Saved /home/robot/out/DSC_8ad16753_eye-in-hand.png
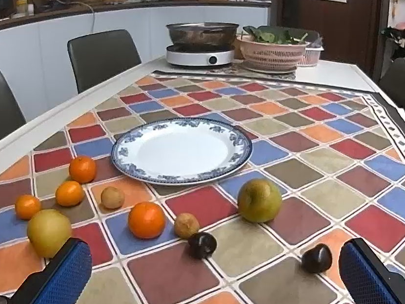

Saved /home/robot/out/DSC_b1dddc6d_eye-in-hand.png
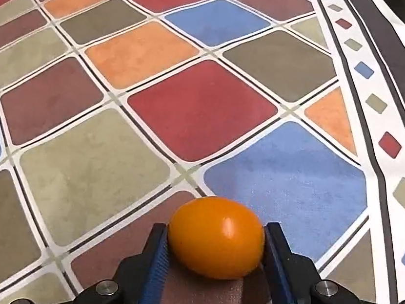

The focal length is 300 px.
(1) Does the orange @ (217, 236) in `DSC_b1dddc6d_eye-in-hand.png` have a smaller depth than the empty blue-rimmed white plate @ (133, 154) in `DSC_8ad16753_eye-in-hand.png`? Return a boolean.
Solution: True
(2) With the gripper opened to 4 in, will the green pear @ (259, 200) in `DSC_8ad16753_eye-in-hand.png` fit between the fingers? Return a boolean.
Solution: True
